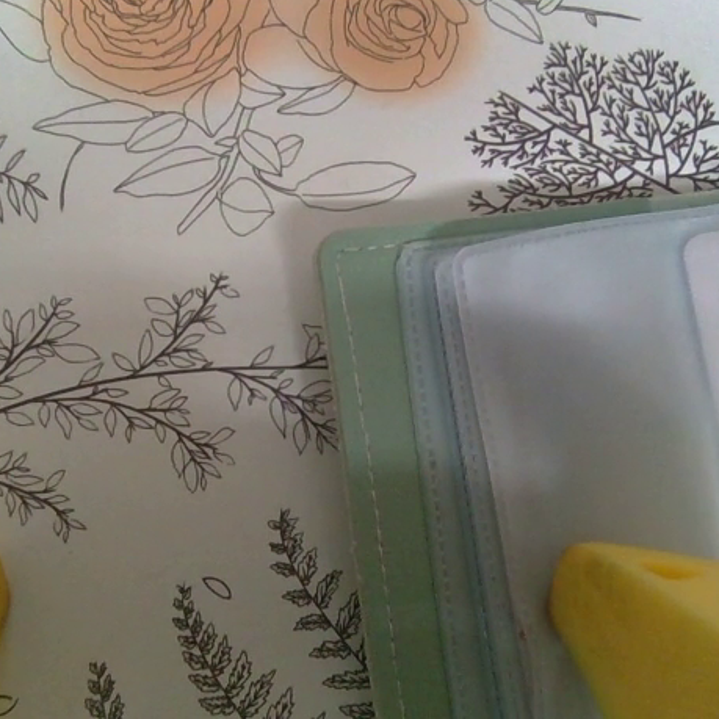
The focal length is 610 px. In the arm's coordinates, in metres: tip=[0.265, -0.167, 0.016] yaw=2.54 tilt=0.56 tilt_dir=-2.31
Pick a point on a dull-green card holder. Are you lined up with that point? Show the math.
Dull-green card holder: pixel (362, 486)
Where the gripper would land: (303, 558)
Error right in the picture ≈ 0.009 m
Error up in the picture ≈ 0.012 m
Picture right, in the arm's axes = (cos(yaw), sin(yaw)) = (cos(2.54), sin(2.54)) = (-0.824, 0.566)
Picture up, in the arm's axes = (-sin(yaw), cos(yaw)) = (-0.566, -0.824)
Move = error right × picture right + error up × picture up = 0.009 × (-0.824, 0.566) + 0.012 × (-0.566, -0.824) = (-0.014, -0.005) m
Target = tip + move = (0.265, -0.167) + (-0.014, -0.005) = (0.251, -0.172) m
Distance to move = √((-0.014)² + (-0.005)²) = 0.015 m
Lined up (within 0.02 m)? 0.015 < 0.02, so yes
